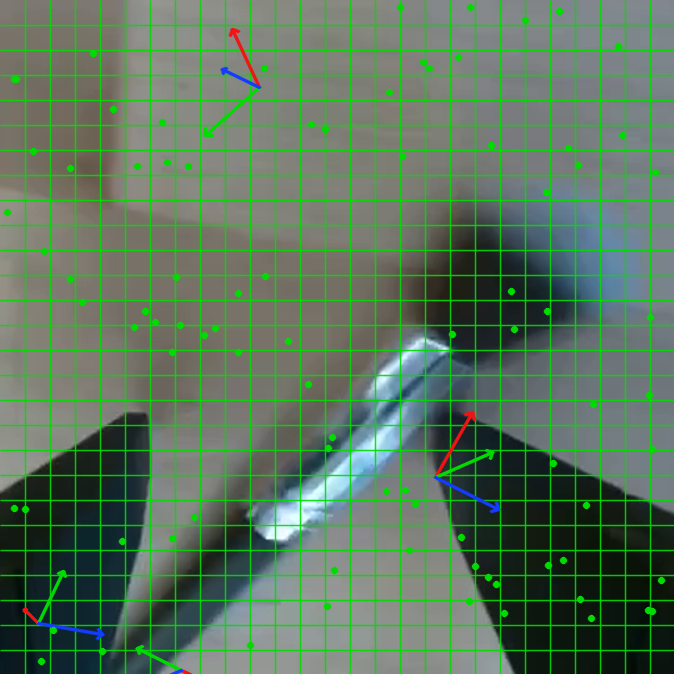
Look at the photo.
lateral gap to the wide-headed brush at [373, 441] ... 1 centimetre to the right.
